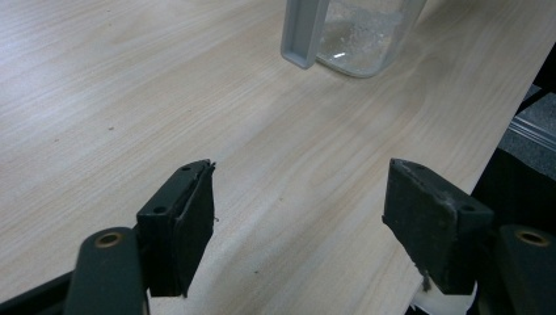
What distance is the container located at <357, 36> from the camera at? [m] 0.184 m
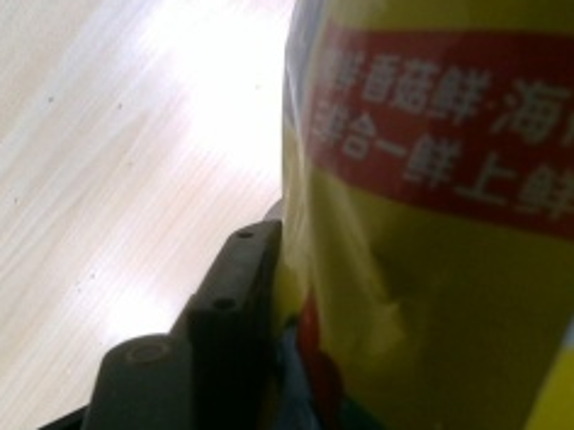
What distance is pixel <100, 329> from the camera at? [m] 0.330 m
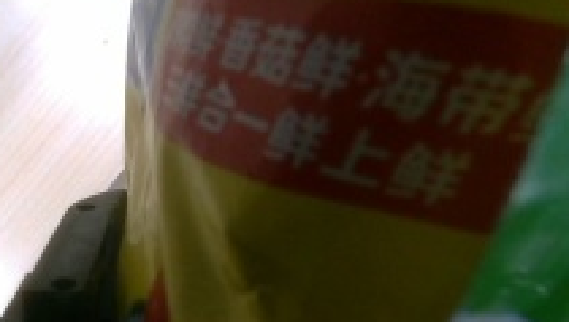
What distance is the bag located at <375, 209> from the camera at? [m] 0.052 m
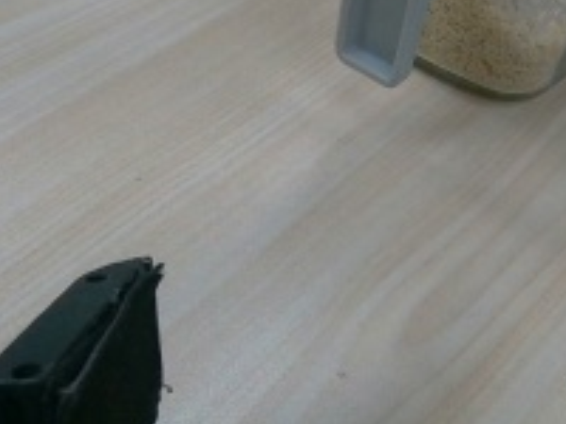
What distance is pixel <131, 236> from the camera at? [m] 0.164 m
